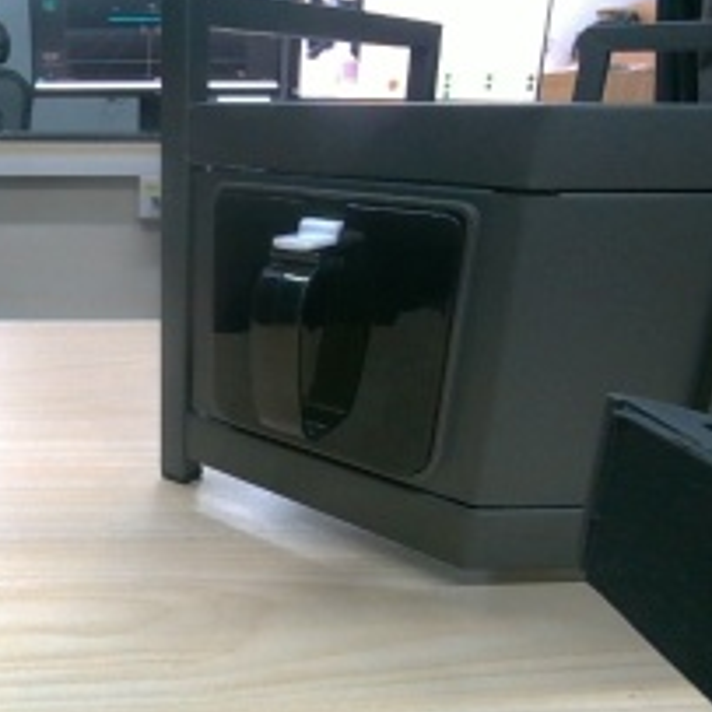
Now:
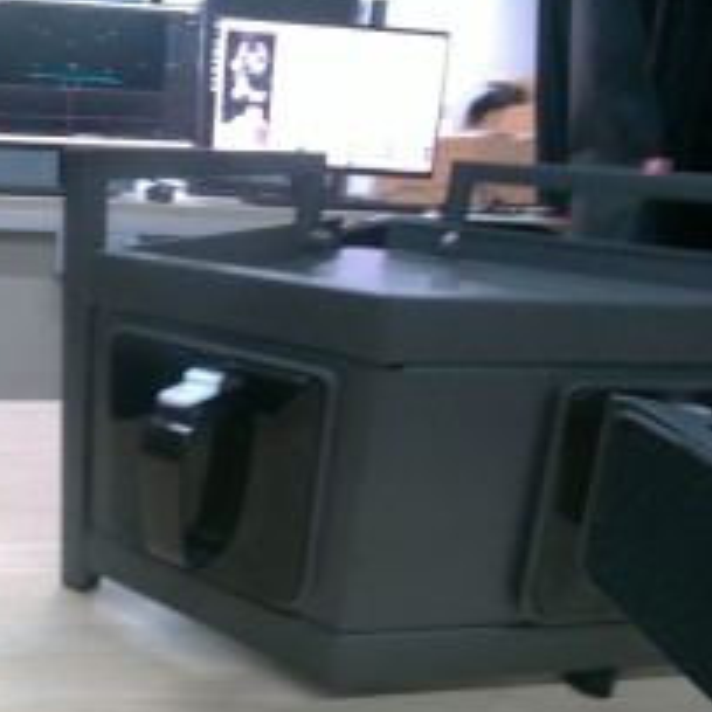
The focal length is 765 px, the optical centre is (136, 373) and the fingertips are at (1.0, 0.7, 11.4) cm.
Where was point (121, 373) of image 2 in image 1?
[226, 235]
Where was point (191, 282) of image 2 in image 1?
[303, 123]
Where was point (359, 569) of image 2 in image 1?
[496, 434]
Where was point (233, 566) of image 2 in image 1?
[353, 438]
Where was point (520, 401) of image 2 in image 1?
[703, 232]
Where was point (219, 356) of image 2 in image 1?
[337, 200]
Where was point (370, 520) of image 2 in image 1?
[509, 377]
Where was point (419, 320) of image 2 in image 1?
[576, 137]
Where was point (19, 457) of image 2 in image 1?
[113, 367]
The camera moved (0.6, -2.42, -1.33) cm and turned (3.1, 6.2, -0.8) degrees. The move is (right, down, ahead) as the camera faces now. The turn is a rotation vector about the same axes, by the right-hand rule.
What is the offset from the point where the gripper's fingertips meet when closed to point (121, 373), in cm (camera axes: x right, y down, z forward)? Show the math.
Match in image 1: (226, 235)
Lens distortion: small
Corrected for the turn = (226, 235) rotated by (-3.1, -6.2, 0.8) degrees = (144, 279)
Shift in y = 279 - 373 = -94 px
Pixels from centre = 279 - 373 = -94 px
Depth = (focal length × move down - pixels from centre × move ahead) / shift = (765 × (-2.42) - (-94) × (-1.33)) / (-94) = (-1851.3 - 125.02) / (-94) = -1976.32 / (-94) = 21.0 cm
Right of the camera = (x - centre x) × depth / focal length = (121 - 136) × 21.0 / 765 = -0.4 cm
Down from the camera = (y - centre y) × depth / focal length = (373 - 373) × 21.0 / 765 = 0.0 cm
From the fingertips = (right, down, depth) - fingertips = (-0.4, 0.0, 21.0) - (1.0, 0.7, 11.4) = (-1.4, -0.7, 9.6) cm
Would the fingertips close on that exact spot? no
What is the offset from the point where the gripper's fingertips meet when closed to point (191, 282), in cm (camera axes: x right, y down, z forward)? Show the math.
Match in image 1: (303, 123)
Lens distortion: small
Corrected for the turn = (303, 123) rotated by (-3.1, -6.2, 0.8) degrees = (219, 174)
Shift in y = 174 - 282 = -108 px
Pixels from centre = 174 - 373 = -199 px
Depth = (focal length × move down - pixels from centre × move ahead) / shift = (765 × (-2.42) - (-199) × (-1.33)) / (-108) = (-1851.3 - 264.67) / (-108) = -2115.97 / (-108) = 19.6 cm
Right of the camera = (x - centre x) × depth / focal length = (191 - 136) × 19.6 / 765 = 1.4 cm
Down from the camera = (y - centre y) × depth / focal length = (282 - 373) × 19.6 / 765 = -2.3 cm
From the fingertips = (right, down, depth) - fingertips = (1.4, -2.3, 19.6) - (1.0, 0.7, 11.4) = (0.4, -3.0, 8.2) cm
Would the fingertips close on that exact spot? no
